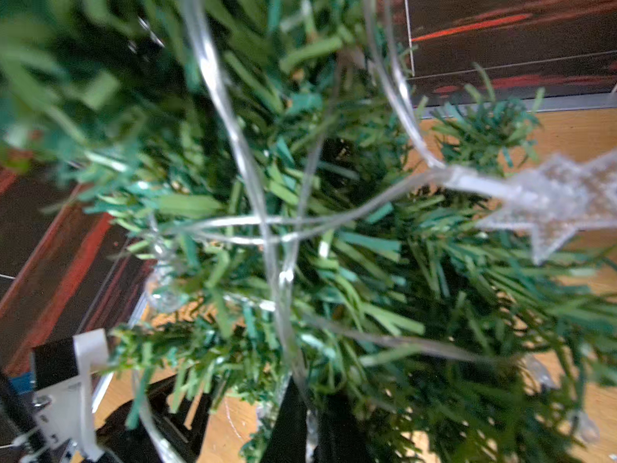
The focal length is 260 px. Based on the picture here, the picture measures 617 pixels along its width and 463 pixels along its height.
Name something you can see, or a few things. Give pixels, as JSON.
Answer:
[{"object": "clear strand", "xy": [245, 161]}, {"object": "silvery star", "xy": [570, 195]}]

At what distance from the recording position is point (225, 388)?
10.8cm

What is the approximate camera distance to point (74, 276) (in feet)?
1.512

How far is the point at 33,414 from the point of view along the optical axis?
0.605ft

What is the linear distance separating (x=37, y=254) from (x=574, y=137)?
2.504 ft

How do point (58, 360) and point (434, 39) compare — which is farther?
point (434, 39)

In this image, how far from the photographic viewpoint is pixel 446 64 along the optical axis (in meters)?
0.350

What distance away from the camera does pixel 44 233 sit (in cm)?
42.0

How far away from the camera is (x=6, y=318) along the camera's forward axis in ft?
1.300

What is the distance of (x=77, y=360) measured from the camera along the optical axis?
209 mm

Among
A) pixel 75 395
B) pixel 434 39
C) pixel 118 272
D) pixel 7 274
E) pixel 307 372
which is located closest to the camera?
pixel 307 372

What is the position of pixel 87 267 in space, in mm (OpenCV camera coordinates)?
(-406, 62, 474)

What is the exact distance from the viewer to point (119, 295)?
0.527m

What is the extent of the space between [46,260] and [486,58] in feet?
2.333

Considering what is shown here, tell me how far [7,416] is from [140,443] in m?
0.084

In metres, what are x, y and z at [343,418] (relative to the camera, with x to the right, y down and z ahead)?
(0.010, 0.047, 0.070)

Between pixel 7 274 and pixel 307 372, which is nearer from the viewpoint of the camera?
pixel 307 372

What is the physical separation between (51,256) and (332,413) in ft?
1.849
